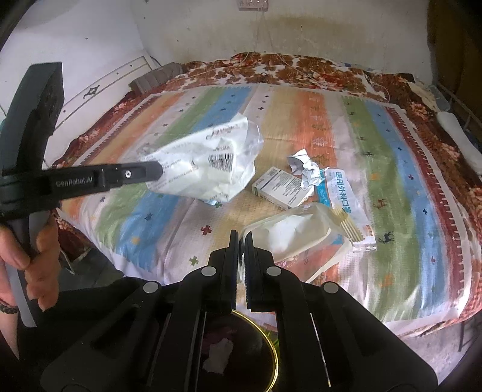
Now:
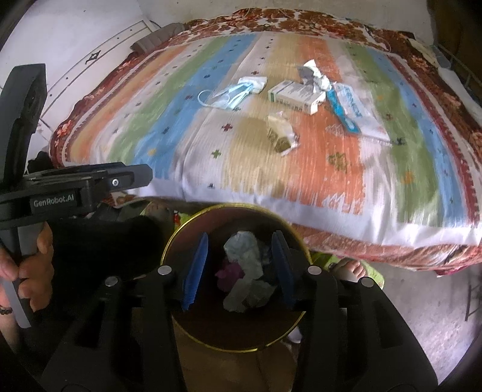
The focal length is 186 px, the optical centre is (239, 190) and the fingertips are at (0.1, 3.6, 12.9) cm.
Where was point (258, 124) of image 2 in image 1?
[237, 229]
